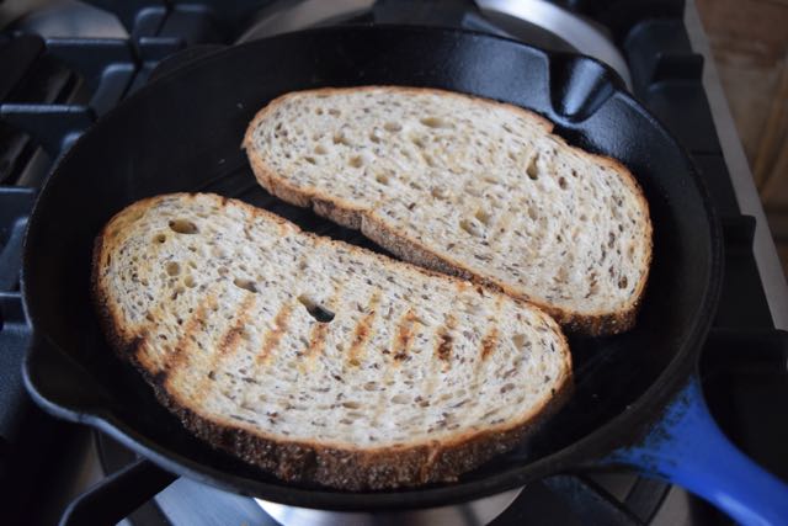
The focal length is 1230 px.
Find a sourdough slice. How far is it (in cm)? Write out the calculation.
Location: (321, 345)
Opposite edges: (92, 275), (543, 415)
Apparent size = sqrt((543 - 92)**2 + (415 - 275)**2) = 472 px
Real size ~ 16.5 cm
Depth = focal length * real size / apparent size = 1230 * 16.5 / 472 = 43.0 cm
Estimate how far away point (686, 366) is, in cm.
38.3
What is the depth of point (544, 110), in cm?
52.3
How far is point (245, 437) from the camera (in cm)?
39.8
